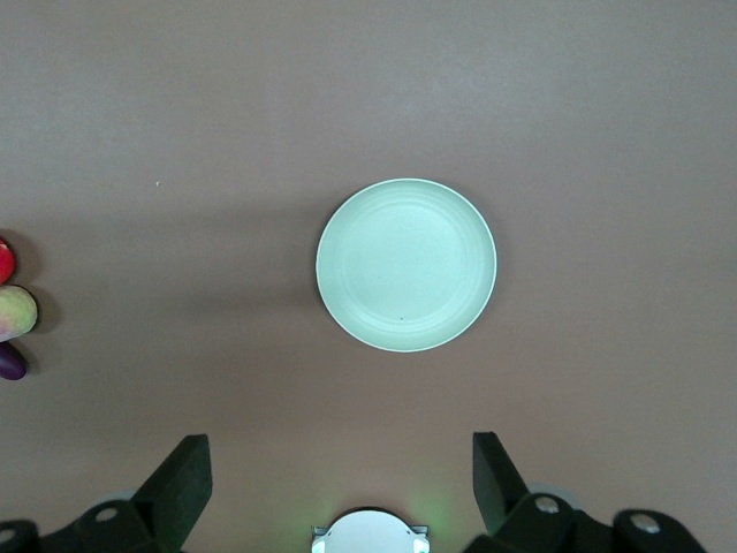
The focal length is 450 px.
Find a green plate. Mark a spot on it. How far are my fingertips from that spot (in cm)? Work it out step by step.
Where the fingertips would meet: pixel (341, 440), depth: about 16.4 cm
Green plate: pixel (404, 264), depth: about 57.5 cm
Forward = object depth - fingertip depth = 57.5 - 16.4 = 41.1 cm
Right of the fingertips: about 5.4 cm
Down from the fingertips: about -7.8 cm
Distance = sqrt(forward^2 + right^2 + down^2) = sqrt(41.1^2 + 5.4^2 + (-7.8)^2) = 42.2 cm
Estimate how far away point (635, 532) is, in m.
0.09
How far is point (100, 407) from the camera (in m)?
0.65
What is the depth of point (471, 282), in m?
0.57
